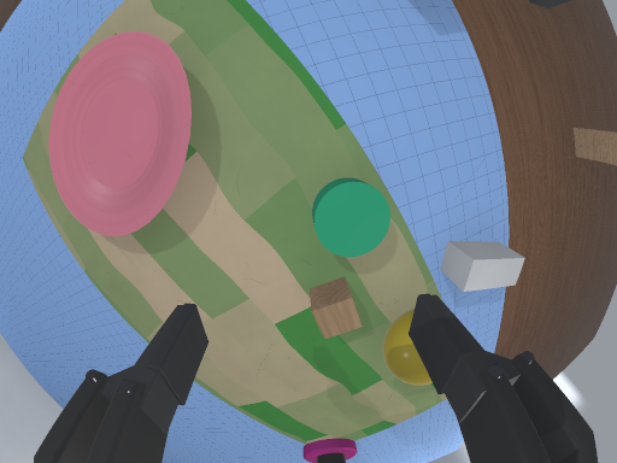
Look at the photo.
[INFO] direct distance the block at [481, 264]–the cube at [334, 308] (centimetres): 11.2
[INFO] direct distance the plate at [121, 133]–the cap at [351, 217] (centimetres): 17.9
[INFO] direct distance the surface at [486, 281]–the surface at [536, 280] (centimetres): 197.5
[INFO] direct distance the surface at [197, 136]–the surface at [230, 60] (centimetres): 5.7
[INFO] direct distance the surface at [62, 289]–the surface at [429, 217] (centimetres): 40.2
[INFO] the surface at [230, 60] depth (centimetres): 12.9
